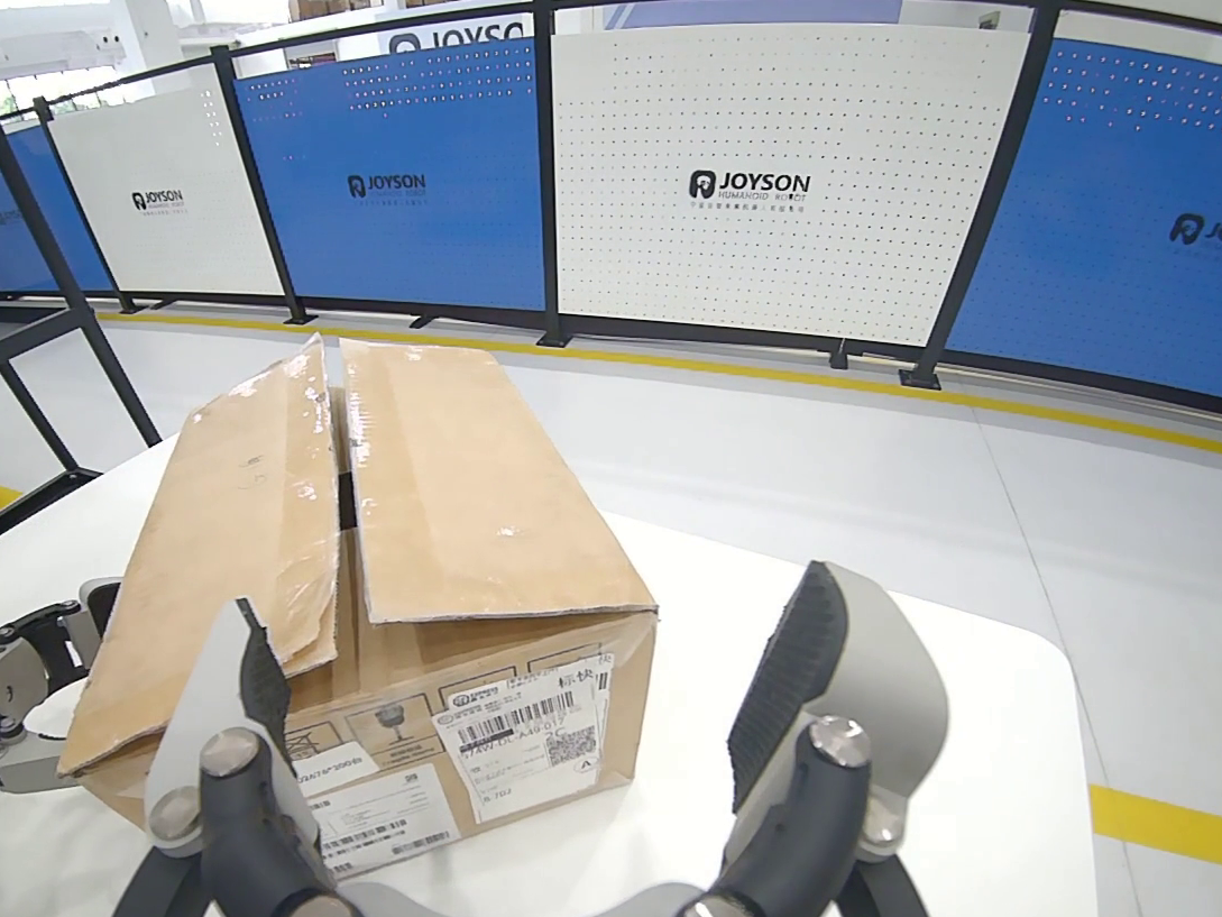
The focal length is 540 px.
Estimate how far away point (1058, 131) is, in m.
1.458
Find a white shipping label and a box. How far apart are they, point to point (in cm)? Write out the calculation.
White shipping label: pixel (398, 815), depth ≈ 27.6 cm
Box: pixel (464, 645), depth ≈ 22.2 cm
Difference across the image ≈ 10.6 cm
Depth difference = 27.6 - 22.2 = 5.4 cm
Straight-line distance = sqrt(difference across the image^2 + depth difference^2) = sqrt(10.6^2 + 5.4^2) = 11.9 cm
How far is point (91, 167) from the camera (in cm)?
267.5
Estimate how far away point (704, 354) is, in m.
2.217
